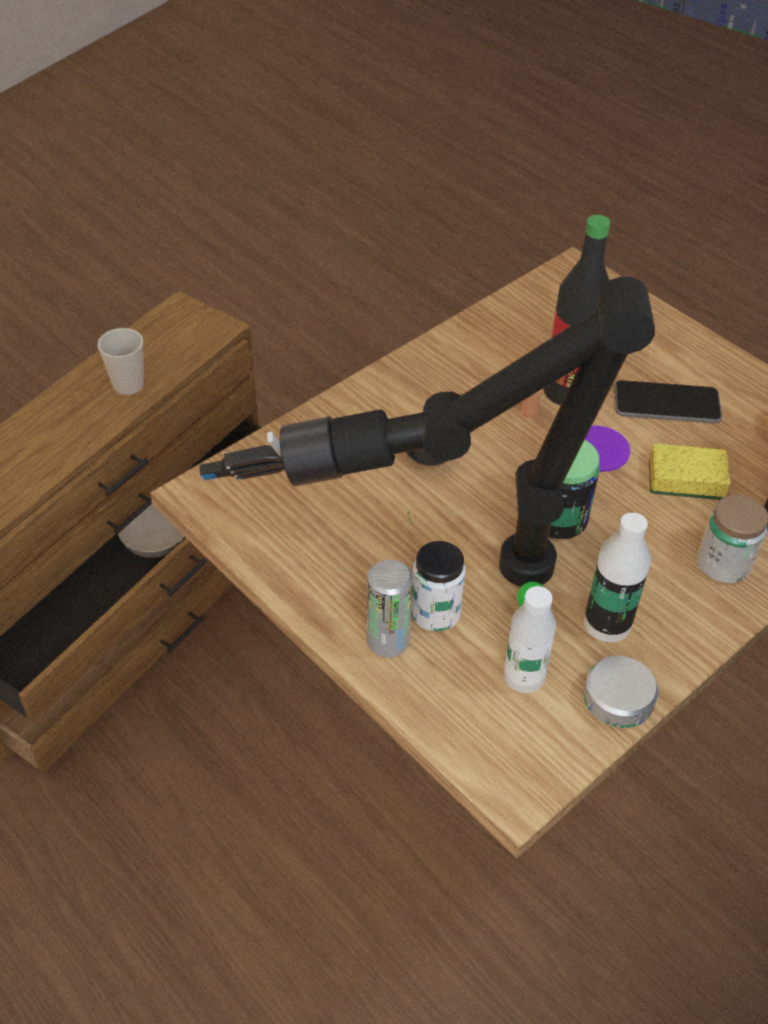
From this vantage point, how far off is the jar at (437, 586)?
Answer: about 1.42 metres
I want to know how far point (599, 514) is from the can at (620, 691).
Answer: about 0.31 metres
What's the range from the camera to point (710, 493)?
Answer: about 1.64 metres
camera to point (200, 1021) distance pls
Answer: about 2.06 metres
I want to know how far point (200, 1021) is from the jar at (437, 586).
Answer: about 1.09 metres
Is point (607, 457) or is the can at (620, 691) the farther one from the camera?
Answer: point (607, 457)
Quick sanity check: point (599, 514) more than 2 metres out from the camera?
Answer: no
